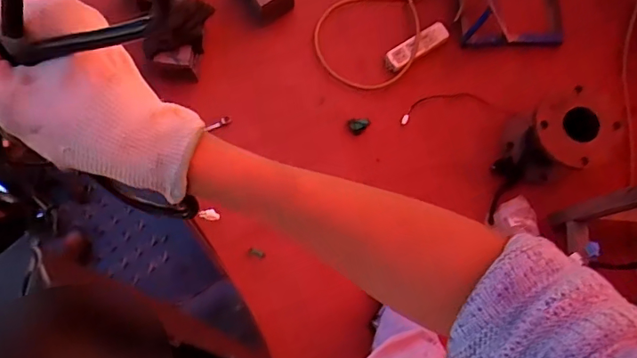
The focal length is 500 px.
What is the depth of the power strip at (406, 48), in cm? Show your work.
Opposite edges: (385, 66), (445, 27)
Real size ≈ 19.2 cm
Size in pixels = sqrt((445 - 385)^2 + (66 - 27)^2) = 72 px
Depth = focal length * real size / size in pixels = 500 * 19.2 / 72 = 133.3 cm
